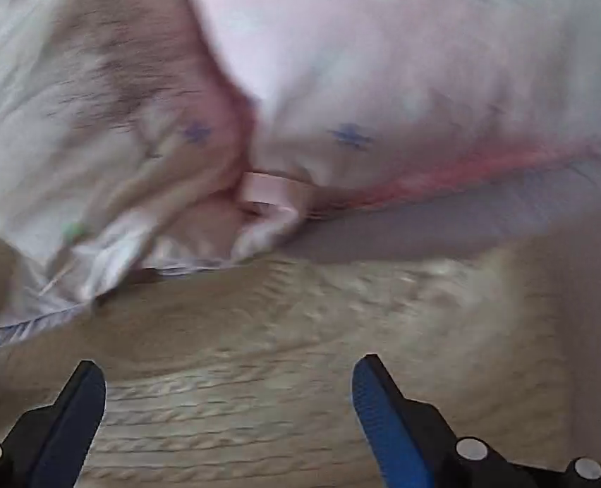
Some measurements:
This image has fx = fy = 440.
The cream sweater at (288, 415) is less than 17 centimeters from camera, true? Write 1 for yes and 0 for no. 0
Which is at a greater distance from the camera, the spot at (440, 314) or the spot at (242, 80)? spot at (242, 80)
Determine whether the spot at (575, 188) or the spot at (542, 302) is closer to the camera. spot at (542, 302)
